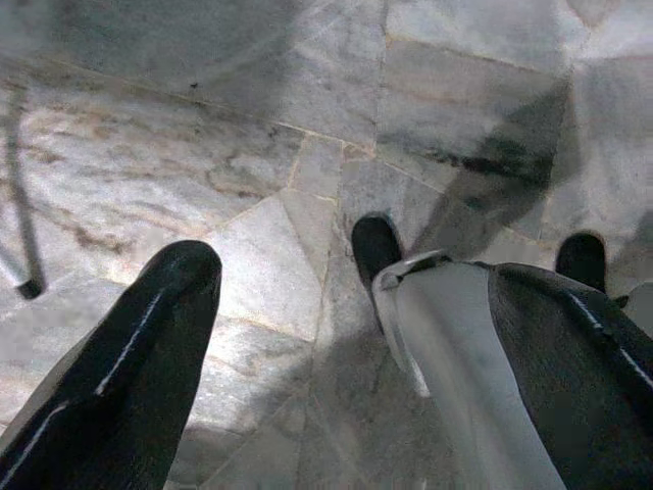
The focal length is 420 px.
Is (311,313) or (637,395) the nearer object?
(637,395)

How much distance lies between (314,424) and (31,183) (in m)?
0.580

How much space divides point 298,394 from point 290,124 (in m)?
0.416

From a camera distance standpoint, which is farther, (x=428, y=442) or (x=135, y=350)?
(x=428, y=442)

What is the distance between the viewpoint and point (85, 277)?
2.105ft

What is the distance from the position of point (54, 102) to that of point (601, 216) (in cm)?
84.7

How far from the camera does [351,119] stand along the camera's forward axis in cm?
61.9

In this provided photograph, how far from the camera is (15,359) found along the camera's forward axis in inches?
25.78

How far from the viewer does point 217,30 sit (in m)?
0.619

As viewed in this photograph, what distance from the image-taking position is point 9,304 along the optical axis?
648mm

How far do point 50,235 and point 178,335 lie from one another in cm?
70.0

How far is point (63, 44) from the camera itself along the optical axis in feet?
2.051

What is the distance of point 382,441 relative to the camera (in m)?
0.646

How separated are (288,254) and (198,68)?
31.1 cm

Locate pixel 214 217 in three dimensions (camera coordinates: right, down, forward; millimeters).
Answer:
(-176, -40, 632)

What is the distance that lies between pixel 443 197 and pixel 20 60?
26.56 inches

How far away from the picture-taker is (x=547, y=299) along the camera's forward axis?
7.7 centimetres

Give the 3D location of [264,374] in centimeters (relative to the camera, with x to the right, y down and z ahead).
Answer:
(-10.2, 20.2, 64.5)

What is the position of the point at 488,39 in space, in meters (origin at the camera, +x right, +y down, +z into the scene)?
(0.233, -0.302, 0.607)

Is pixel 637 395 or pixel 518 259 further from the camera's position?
pixel 518 259

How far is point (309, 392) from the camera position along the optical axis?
0.648 m
